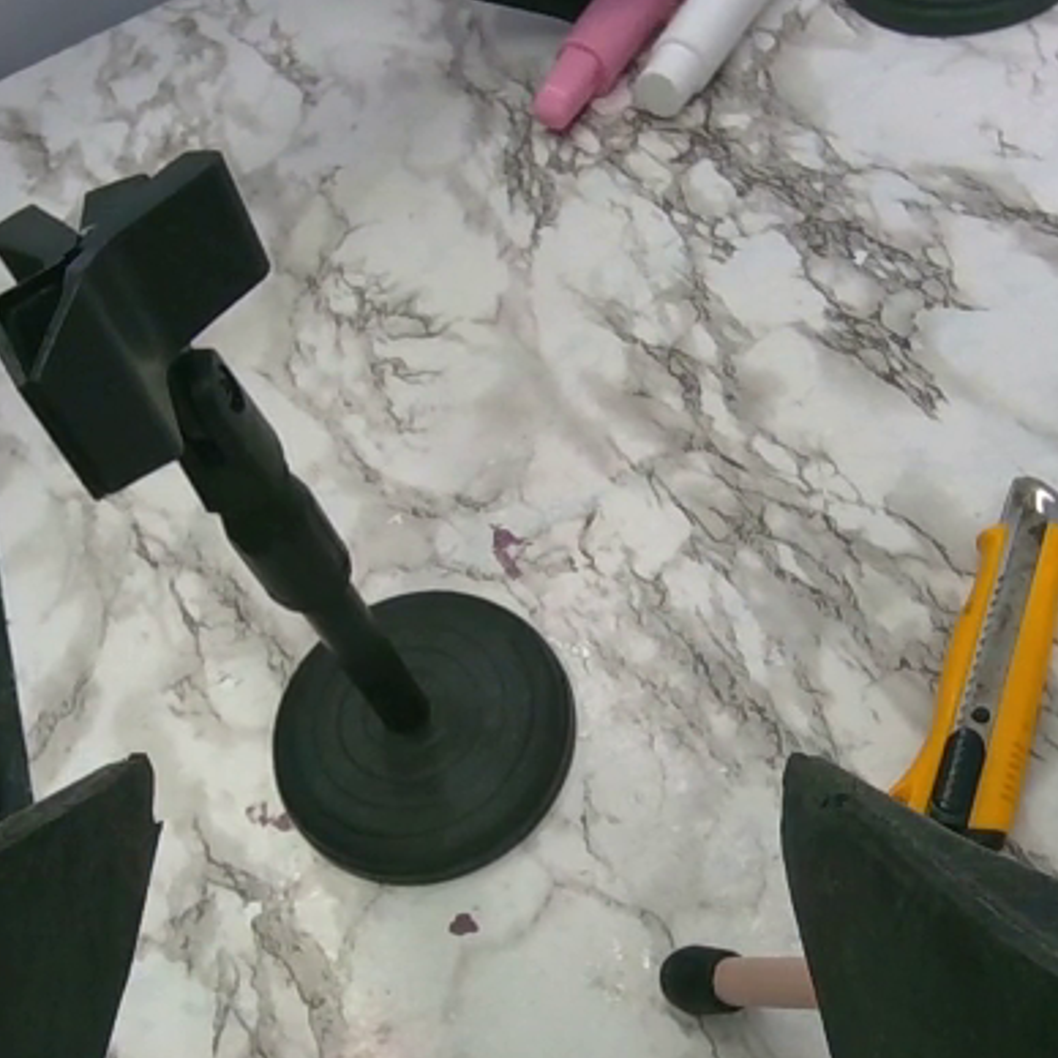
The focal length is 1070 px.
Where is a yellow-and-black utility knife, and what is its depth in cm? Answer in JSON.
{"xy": [996, 663], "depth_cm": 33.6}
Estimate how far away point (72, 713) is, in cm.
43.0
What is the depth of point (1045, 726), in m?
0.339
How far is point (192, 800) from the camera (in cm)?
39.8
